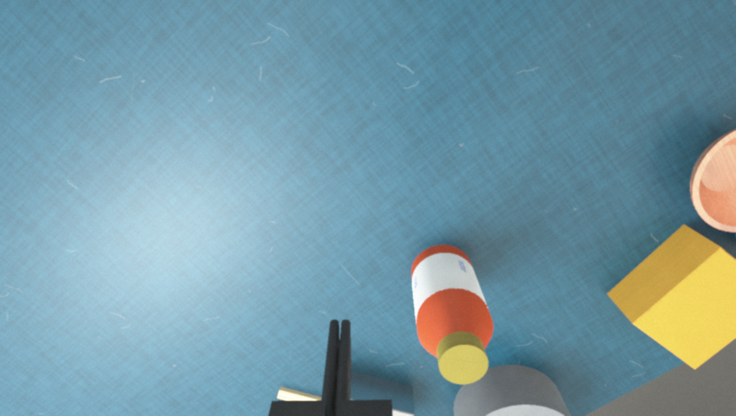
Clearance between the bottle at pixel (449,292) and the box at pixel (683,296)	12 cm
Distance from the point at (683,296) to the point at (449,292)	18 cm
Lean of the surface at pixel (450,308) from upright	29 deg
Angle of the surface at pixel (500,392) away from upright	0 deg
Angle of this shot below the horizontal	69 deg
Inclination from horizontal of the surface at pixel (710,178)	0 deg
